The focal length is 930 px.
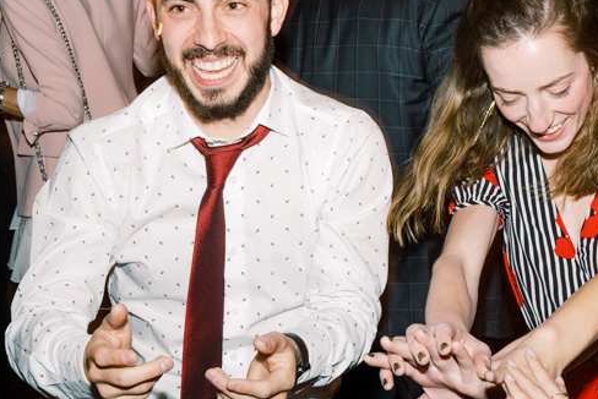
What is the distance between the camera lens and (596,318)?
4.70 ft

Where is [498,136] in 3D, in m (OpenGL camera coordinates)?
(0.40, 0.13, -1.86)

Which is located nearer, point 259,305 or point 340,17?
point 259,305

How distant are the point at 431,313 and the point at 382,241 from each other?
6.4 inches

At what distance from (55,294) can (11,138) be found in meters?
1.25

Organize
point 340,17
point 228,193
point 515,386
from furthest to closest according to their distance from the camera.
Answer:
1. point 340,17
2. point 228,193
3. point 515,386

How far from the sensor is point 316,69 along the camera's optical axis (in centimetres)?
246

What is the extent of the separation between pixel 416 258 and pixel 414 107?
400 millimetres

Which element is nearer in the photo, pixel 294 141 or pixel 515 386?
pixel 515 386

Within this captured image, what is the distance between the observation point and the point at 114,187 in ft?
5.12

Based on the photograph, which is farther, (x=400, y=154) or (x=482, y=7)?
(x=400, y=154)

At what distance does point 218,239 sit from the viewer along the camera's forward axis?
1.50 meters

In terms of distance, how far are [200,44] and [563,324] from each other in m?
0.72

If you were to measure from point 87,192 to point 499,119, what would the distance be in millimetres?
818

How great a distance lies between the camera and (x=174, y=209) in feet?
5.11

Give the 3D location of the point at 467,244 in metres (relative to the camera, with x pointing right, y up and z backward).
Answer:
(0.33, -0.09, -1.82)

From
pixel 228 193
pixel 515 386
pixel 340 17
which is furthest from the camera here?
pixel 340 17

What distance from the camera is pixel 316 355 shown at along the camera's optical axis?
1413 mm

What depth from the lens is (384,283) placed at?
163 centimetres

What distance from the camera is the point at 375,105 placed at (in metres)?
2.42

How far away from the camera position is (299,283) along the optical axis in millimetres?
1586

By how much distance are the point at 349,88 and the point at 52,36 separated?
0.76 m

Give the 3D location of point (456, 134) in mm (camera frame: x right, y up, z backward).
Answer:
(322, 134, -1889)
